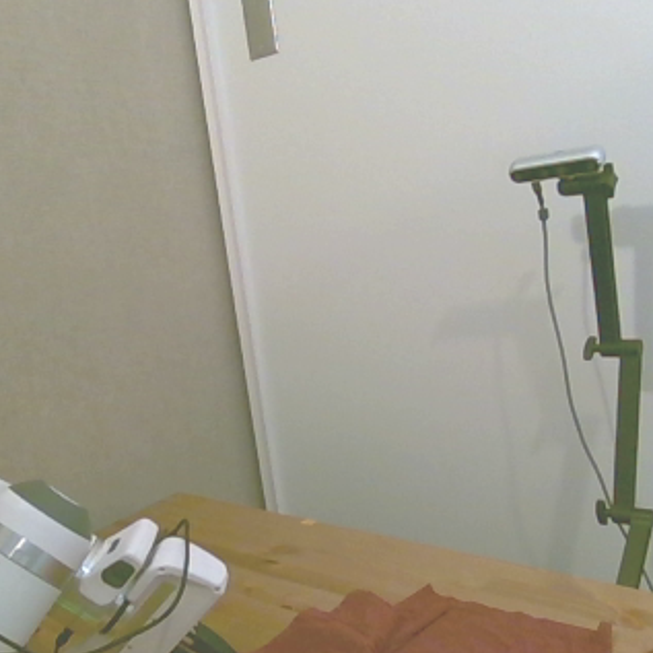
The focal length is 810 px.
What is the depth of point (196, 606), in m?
0.78
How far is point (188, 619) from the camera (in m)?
0.79
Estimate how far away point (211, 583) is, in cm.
76.5
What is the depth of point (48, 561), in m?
0.67
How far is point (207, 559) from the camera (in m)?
0.78
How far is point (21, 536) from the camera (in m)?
0.66
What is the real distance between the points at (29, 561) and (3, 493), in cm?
6.8
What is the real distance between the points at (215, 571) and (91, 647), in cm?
15.7
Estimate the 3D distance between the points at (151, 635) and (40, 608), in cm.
15.3
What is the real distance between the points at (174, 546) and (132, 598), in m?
0.06
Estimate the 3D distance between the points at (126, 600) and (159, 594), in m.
0.03
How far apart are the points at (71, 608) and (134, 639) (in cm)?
7.8
